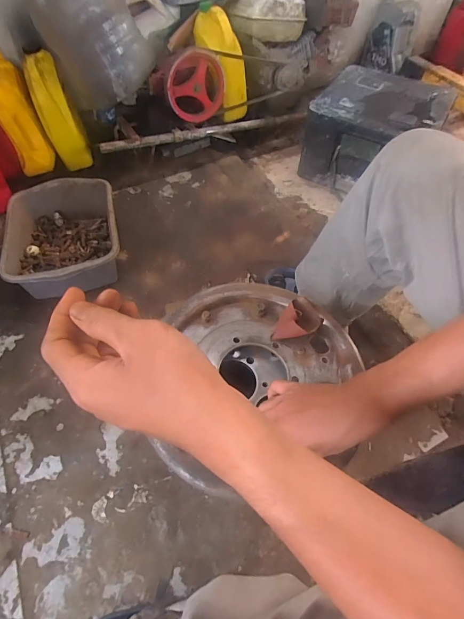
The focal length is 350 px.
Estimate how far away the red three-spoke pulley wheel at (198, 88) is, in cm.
103.1
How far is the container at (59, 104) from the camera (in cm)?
106.4
